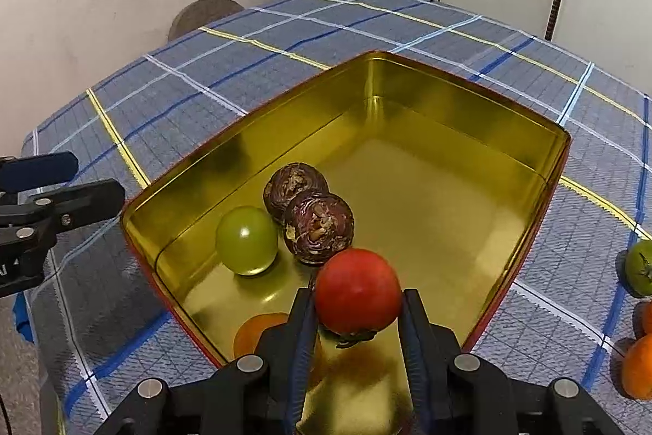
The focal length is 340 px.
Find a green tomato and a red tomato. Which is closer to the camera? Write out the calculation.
Green tomato: at (247, 239), depth ≈ 16.4 cm
Red tomato: at (357, 292), depth ≈ 10.3 cm
Compare the depths: 10.3 < 16.4
Answer: red tomato
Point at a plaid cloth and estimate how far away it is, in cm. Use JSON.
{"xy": [122, 337], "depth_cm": 15.7}
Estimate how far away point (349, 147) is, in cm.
25.2
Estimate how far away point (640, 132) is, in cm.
28.3
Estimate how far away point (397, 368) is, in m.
0.152
